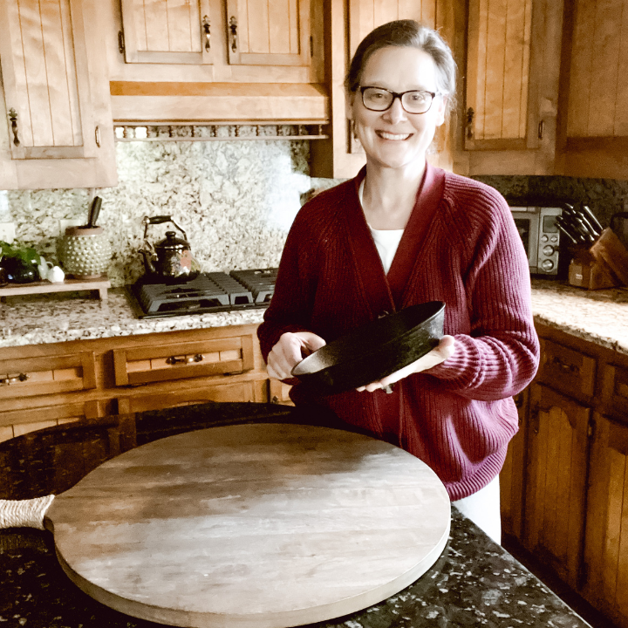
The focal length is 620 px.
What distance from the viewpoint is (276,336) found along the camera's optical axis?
1.22m

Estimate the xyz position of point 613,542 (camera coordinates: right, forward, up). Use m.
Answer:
(0.87, 1.79, -0.66)

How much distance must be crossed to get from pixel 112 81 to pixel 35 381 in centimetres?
105

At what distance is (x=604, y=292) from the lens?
224cm

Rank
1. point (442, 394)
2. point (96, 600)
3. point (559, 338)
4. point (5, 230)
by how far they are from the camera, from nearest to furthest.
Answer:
1. point (96, 600)
2. point (442, 394)
3. point (559, 338)
4. point (5, 230)

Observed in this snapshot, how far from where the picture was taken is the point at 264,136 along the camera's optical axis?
2461mm

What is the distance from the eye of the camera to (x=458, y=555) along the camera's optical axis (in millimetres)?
732

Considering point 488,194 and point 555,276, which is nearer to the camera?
point 488,194

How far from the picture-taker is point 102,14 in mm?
2059

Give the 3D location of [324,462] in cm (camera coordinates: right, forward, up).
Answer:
(1, 92, -22)

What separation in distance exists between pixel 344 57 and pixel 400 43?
4.13 ft

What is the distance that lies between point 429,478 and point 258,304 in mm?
1448

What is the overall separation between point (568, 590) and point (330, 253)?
1.57 metres

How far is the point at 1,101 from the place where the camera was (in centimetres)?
200

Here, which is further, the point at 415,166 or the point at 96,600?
the point at 415,166

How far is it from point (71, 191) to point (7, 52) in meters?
0.58

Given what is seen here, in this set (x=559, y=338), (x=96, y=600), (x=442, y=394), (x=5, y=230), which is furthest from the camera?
(x=5, y=230)

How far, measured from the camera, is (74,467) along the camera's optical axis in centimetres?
97

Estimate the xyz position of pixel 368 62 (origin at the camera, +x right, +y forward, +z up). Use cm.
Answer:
(10, 115, 47)

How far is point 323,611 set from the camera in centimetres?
63

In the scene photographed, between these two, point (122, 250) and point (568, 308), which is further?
point (122, 250)

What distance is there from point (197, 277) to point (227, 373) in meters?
0.54

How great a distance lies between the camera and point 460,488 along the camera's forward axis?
1.12 meters
